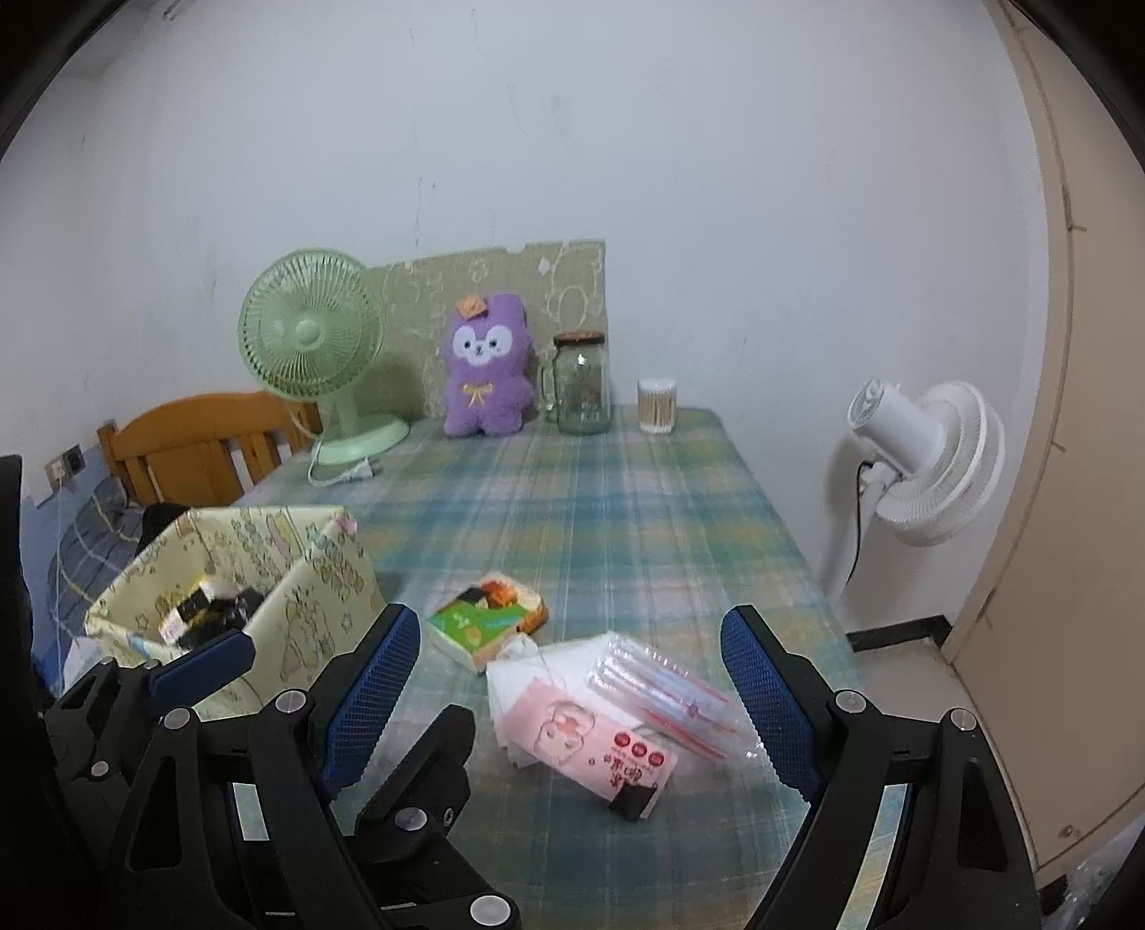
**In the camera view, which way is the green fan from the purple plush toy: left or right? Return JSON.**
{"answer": "left"}

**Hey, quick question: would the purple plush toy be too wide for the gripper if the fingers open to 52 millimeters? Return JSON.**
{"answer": true}

